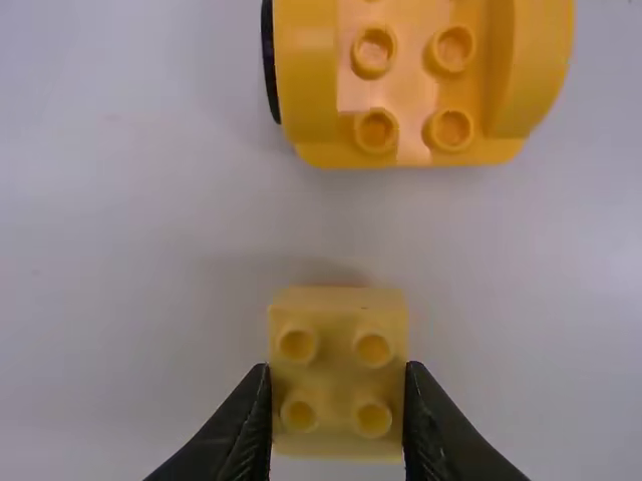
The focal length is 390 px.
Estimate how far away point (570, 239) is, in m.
0.112
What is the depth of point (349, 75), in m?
0.080
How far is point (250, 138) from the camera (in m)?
0.105
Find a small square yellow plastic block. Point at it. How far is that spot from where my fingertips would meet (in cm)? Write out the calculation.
Where the fingertips would meet: at (331, 386), depth ≈ 9.5 cm
Small square yellow plastic block: at (337, 338), depth ≈ 9.0 cm
Ahead = object depth − fingertip depth = 9.0 − 9.5 = -0.5 cm
Right of the fingertips ≈ 0.1 cm
Down from the fingertips ≈ -1.3 cm
Distance = √(ahead² + right² + down²) = √((-0.5)² + 0.1² + (-1.3)²) = 1.4 cm
